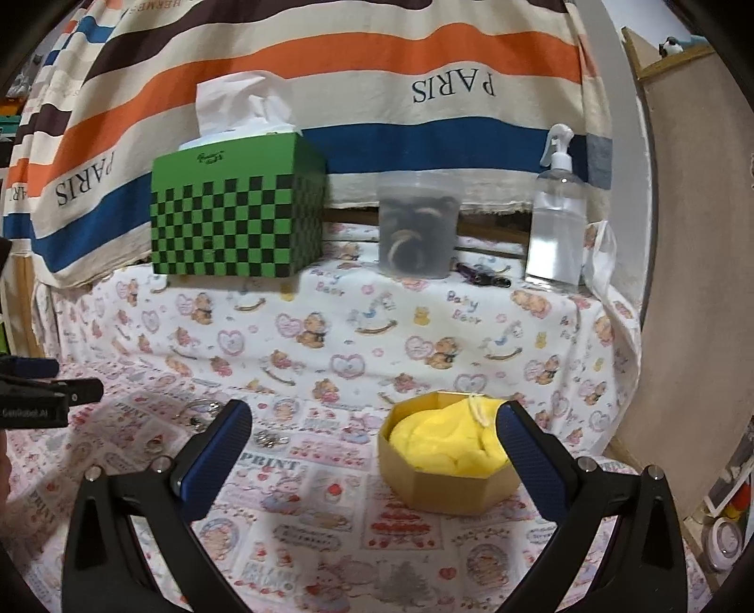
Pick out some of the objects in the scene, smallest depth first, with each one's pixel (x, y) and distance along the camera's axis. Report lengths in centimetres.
1. octagonal cardboard box: [422, 490], 16.9 cm
2. green checkered tissue box: [249, 206], 22.7 cm
3. yellow cloth: [460, 438], 23.6 cm
4. silver jewelry: [267, 439], 24.0 cm
5. translucent plastic container: [419, 211], 26.1 cm
6. silver jewelry: [214, 407], 27.0 cm
7. clear spray bottle: [559, 223], 27.6 cm
8. black hair clip: [479, 276], 27.8 cm

